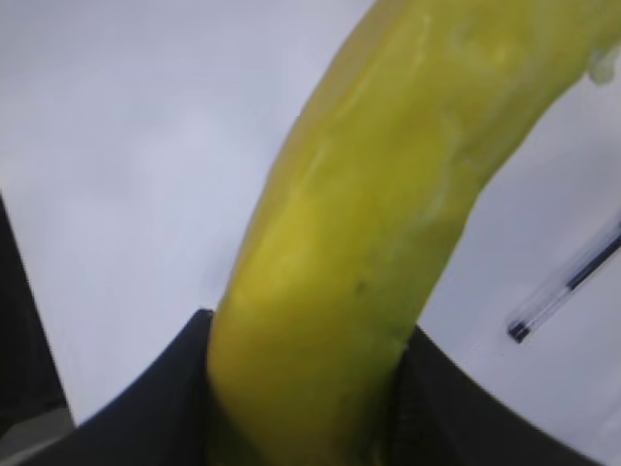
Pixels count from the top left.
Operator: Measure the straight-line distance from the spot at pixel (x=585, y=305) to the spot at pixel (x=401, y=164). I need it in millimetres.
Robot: The 3D distance between the spot at pixel (x=585, y=305) and the spot at pixel (x=401, y=164) comes to 245 mm.
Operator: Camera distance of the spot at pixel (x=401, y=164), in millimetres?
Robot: The photo places the spot at pixel (x=401, y=164) at a depth of 75 mm.
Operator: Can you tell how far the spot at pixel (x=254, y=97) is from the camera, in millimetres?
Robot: The spot at pixel (x=254, y=97) appears at a camera distance of 277 mm.
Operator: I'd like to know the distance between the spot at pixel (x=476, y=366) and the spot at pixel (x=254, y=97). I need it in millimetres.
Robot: A string stretched from the spot at pixel (x=476, y=366) to the spot at pixel (x=254, y=97) would measure 183 mm.
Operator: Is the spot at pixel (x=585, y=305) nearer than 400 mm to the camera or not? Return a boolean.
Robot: True
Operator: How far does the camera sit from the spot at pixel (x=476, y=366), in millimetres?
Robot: The spot at pixel (x=476, y=366) has a depth from the camera of 276 mm.
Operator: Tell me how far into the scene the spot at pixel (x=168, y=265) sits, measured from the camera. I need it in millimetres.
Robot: The spot at pixel (x=168, y=265) appears at a camera distance of 275 mm.
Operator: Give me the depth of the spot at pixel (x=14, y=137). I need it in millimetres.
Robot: Measured from the camera, the spot at pixel (x=14, y=137) is 276 mm away.
